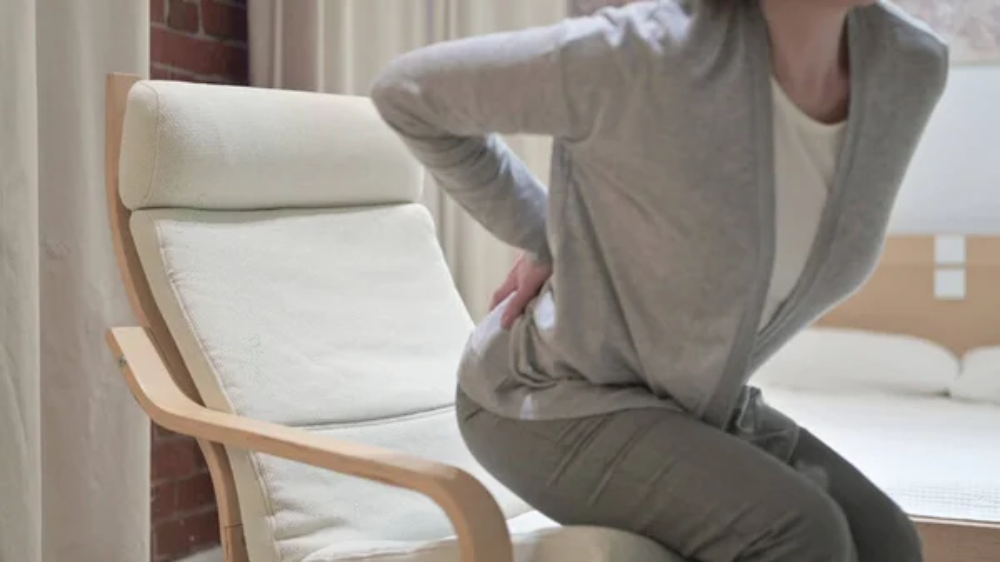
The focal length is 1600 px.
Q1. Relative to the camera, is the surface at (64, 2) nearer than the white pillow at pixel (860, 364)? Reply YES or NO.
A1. YES

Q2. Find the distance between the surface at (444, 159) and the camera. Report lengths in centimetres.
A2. It's roughly 268.7 cm from the lens.

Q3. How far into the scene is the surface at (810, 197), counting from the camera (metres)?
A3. I'd estimate 2.625 m.

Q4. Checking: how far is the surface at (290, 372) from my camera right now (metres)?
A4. Roughly 3.376 m from the viewpoint.

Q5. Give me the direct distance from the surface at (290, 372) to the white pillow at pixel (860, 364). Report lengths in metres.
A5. Estimated: 2.043 m.

